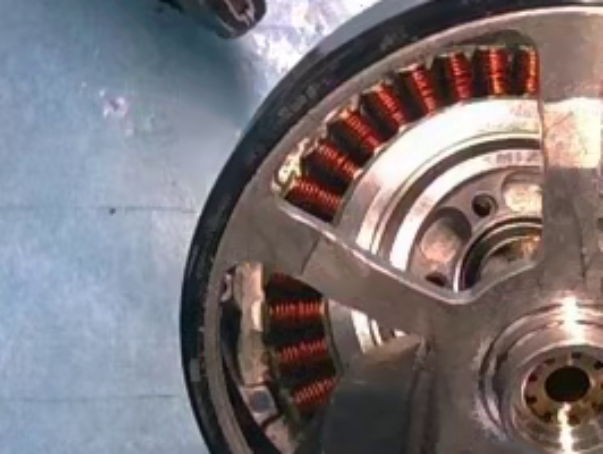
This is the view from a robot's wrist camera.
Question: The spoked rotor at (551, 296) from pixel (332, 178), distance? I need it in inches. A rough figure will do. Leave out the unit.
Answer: 1

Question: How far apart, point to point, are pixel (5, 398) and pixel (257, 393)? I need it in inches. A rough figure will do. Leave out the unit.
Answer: 3

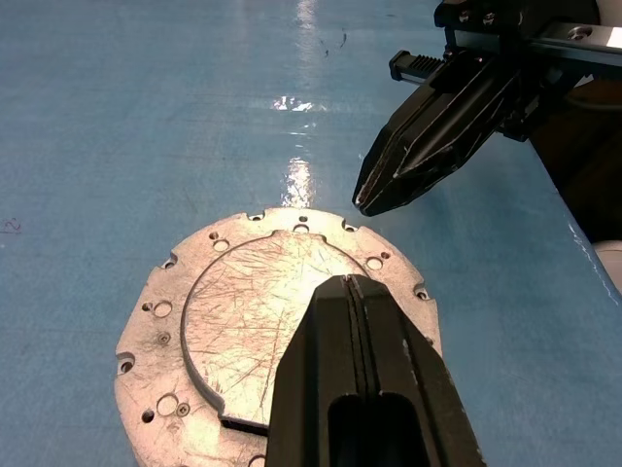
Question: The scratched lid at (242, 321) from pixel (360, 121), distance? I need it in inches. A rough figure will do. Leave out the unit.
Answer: 7

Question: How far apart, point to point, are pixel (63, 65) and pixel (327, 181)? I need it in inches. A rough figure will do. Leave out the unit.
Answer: 8

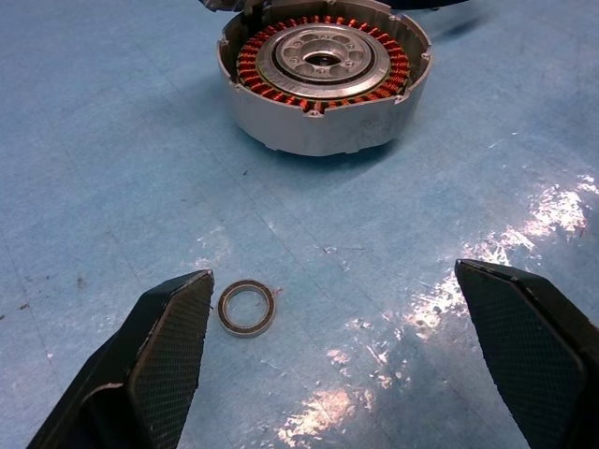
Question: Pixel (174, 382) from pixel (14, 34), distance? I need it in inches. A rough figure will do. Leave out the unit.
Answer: 11

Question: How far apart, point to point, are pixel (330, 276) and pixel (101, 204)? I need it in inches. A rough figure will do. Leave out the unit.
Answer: 4

